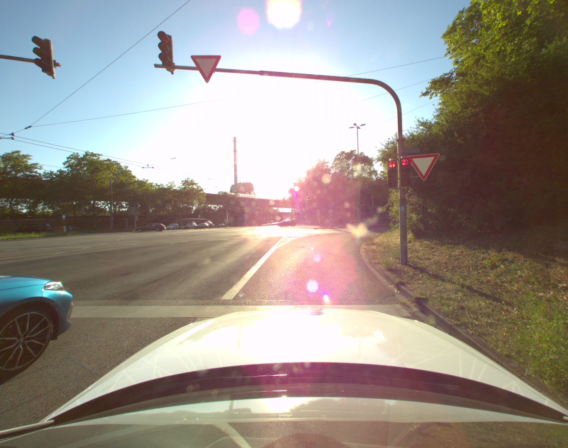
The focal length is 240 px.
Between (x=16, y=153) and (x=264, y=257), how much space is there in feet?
242

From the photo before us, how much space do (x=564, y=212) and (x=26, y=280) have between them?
10.5m

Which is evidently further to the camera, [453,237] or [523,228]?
[453,237]

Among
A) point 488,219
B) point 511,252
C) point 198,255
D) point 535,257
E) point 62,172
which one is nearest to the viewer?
point 535,257

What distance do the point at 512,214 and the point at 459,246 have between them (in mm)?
1564

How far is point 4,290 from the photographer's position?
102 inches

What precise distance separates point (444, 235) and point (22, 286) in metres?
10.5

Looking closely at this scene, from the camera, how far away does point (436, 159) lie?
7851mm

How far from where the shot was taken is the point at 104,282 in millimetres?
6383

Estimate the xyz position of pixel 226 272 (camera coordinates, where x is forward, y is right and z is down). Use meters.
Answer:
(7.08, -1.63, 1.38)

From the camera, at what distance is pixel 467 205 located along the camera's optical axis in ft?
22.7

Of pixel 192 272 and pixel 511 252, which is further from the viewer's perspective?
pixel 192 272

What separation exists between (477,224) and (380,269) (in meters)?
3.42

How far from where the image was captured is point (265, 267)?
24.7 ft

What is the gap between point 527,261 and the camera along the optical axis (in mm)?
4689

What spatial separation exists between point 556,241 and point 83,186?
72328mm

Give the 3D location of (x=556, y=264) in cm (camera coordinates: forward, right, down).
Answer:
(417, 514, 76)

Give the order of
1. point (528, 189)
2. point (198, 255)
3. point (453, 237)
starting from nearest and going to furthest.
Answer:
1. point (528, 189)
2. point (453, 237)
3. point (198, 255)

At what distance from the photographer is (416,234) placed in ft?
34.6

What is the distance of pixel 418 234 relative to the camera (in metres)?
10.4

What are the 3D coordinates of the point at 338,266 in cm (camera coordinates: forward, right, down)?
(747, 175, 132)

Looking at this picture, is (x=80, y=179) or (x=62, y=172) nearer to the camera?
(x=80, y=179)

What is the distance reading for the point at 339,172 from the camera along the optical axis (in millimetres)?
71108
